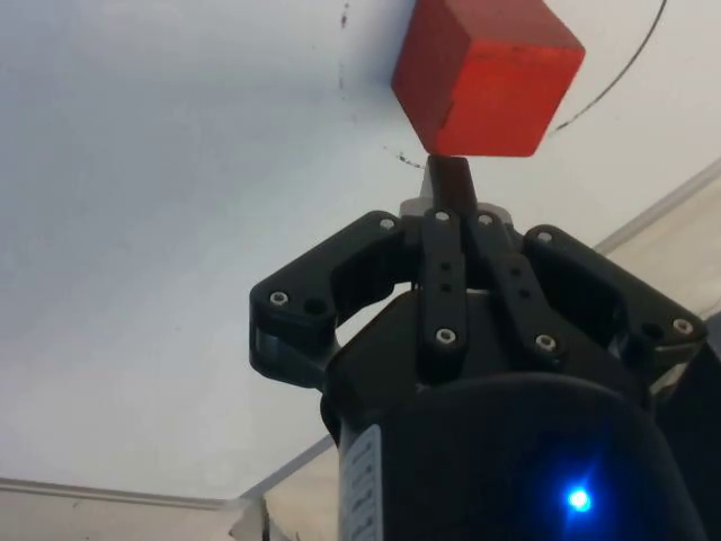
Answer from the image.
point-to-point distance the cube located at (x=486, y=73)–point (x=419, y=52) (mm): 40
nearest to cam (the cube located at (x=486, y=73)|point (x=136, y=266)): cube located at (x=486, y=73)
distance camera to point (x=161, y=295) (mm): 372
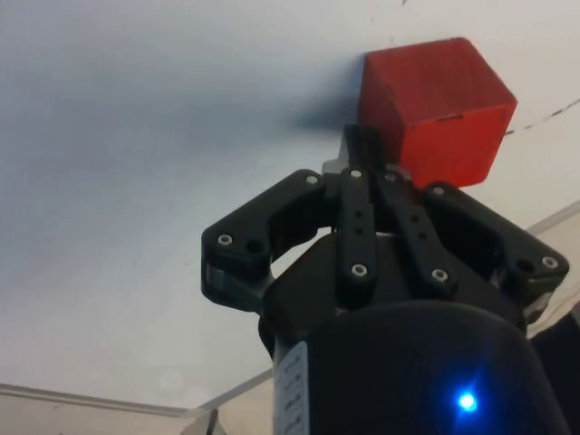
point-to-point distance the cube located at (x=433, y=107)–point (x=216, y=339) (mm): 297
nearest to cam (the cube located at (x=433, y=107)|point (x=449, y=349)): point (x=449, y=349)
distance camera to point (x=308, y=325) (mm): 133
